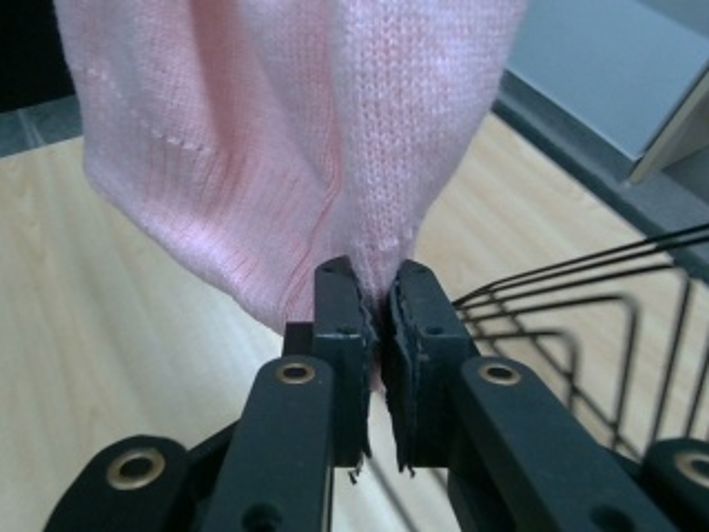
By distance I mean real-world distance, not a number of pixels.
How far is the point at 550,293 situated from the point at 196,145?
33.5 cm

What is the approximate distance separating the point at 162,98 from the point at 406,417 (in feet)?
0.364

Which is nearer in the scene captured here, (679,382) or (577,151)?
(679,382)

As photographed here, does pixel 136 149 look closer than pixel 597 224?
Yes

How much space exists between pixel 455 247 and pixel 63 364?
0.316 meters

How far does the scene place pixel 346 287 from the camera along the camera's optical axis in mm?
97

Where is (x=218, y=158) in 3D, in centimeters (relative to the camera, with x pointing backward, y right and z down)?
(-15.0, -4.3, -3.4)

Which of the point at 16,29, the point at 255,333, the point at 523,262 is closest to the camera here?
the point at 255,333

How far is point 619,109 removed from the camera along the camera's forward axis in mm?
1362

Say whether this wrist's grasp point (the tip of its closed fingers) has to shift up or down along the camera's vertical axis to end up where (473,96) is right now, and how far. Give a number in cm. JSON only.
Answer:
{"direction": "up", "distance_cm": 4.0}

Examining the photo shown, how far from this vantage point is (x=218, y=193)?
0.525ft

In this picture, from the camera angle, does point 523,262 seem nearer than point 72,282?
No

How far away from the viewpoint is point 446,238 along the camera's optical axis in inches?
16.79

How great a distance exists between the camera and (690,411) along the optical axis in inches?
13.76

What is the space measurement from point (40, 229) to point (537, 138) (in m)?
1.450

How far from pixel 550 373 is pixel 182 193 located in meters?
0.296

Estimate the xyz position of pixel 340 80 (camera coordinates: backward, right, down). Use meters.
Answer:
(-0.083, -0.003, -0.032)

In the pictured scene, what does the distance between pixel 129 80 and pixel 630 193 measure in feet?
5.011

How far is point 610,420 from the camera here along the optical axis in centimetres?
33.7

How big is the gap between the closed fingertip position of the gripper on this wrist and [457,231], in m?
0.335

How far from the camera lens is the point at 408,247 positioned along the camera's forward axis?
0.345 ft

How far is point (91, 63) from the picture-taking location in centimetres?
13.7

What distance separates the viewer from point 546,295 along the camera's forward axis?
15.70 inches

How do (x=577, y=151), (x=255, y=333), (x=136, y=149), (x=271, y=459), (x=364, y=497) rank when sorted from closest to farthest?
(x=271, y=459)
(x=136, y=149)
(x=364, y=497)
(x=255, y=333)
(x=577, y=151)

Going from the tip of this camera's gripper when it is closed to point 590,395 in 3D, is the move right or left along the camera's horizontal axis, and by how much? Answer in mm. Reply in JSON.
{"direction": "right", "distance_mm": 164}

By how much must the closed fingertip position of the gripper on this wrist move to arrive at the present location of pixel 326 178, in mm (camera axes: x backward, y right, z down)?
(-10, -10, -31)

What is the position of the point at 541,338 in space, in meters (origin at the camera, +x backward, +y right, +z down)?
(-0.373, 0.142, 0.055)
